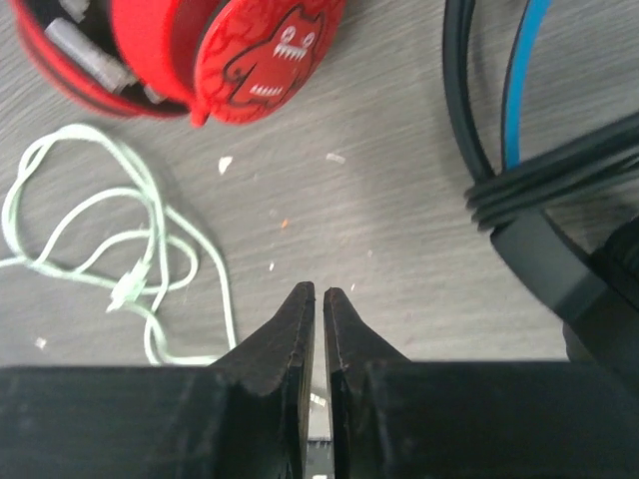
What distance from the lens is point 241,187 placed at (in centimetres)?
23.9

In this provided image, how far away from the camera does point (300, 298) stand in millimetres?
128

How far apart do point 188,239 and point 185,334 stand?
79 millimetres

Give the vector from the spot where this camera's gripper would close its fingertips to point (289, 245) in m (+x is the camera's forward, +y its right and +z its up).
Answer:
(0.092, -0.016, 0.016)

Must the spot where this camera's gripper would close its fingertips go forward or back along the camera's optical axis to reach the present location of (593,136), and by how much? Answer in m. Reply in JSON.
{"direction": "back", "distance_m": 0.029}

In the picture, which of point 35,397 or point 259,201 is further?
point 259,201

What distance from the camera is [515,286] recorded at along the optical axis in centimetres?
20.0

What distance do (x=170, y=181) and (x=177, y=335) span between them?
116mm

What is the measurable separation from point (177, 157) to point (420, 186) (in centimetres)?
13.9

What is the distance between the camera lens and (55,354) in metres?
0.384

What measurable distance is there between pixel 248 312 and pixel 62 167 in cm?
15.8

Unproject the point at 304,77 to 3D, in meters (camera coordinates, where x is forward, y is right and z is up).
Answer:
(0.171, -0.006, 0.064)

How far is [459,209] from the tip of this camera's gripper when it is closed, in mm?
87

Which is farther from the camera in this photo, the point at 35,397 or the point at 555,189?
the point at 555,189

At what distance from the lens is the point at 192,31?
0.136 m

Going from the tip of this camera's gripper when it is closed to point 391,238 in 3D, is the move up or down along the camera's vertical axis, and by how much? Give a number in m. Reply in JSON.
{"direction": "up", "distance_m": 0.021}

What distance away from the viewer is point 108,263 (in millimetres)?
307

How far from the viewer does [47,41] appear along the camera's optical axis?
14.4 cm

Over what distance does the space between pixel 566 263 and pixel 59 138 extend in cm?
27.6

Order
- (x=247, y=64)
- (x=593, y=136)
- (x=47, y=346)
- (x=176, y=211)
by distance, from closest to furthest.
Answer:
(x=593, y=136)
(x=247, y=64)
(x=176, y=211)
(x=47, y=346)

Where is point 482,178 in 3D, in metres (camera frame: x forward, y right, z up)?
(0.150, 0.057, 0.021)

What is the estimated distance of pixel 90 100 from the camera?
0.546 ft

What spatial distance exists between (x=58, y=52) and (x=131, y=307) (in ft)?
0.671

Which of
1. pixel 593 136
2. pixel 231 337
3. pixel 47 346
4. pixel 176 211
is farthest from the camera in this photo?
pixel 47 346

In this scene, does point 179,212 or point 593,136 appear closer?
point 593,136

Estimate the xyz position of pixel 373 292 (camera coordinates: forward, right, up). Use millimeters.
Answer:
(232, 29, -29)

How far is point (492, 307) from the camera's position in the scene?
208 millimetres
